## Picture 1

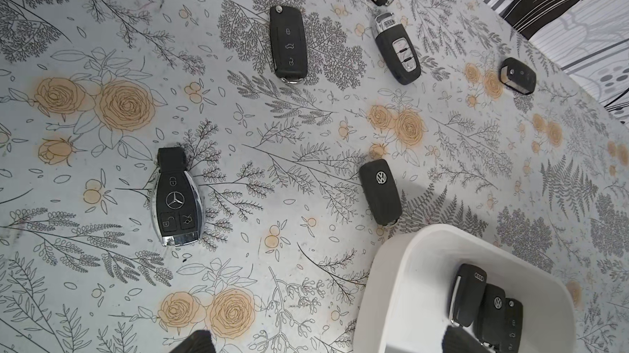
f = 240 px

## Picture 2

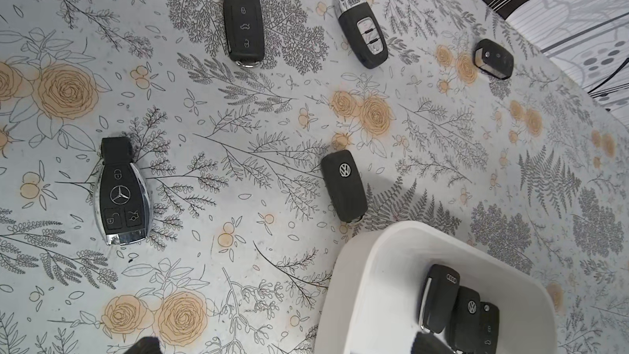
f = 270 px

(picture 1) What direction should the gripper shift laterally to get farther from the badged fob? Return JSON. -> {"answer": "left"}
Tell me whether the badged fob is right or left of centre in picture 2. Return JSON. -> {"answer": "right"}
